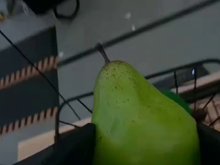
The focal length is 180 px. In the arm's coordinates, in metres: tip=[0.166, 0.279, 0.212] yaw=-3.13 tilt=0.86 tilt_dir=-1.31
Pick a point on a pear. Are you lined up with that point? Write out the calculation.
Pear: at (142, 134)
Spot straight below the gripper: (146, 133)
Gap right in the image ≈ 0.003 m
Gap up in the image ≈ -0.007 m
Image right, in the arm's axes = (cos(yaw), sin(yaw)) = (cos(-3.13), sin(-3.13)) = (-1.000, -0.012)
Image up, in the arm's axes = (-sin(yaw), cos(yaw)) = (0.012, -1.000)
Move = gap right × image right + gap up × image up = 0.003 × (-1.000, -0.012) + (-0.007) × (0.012, -1.000) = (-0.003, 0.007) m
New position = tip + move = (0.166, 0.279) + (-0.003, 0.007) = (0.163, 0.286) m
Distance to move = √((-0.003)² + 0.007²) = 0.008 m
Lined up (within 0.02 m)? 0.008 < 0.02, so yes
